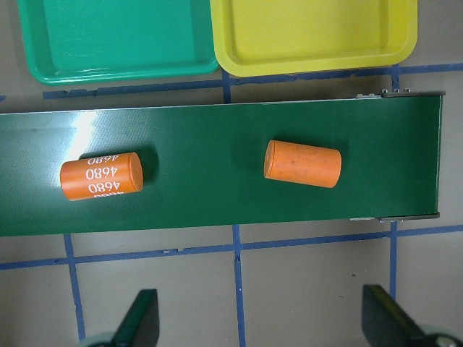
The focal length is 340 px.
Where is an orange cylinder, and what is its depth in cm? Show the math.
Location: (116, 173)
Opposite edges: (61, 182), (142, 170)
Apparent size = √((142 - 61)² + (182 - 170)²) = 82 px
Physical size ≈ 9.0 cm
Distance = focal length · physical size / apparent size = 340 · 9.0 / 82 = 37.3 cm
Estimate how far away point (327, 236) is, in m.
0.507
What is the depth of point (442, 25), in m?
0.460
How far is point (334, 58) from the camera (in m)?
0.434
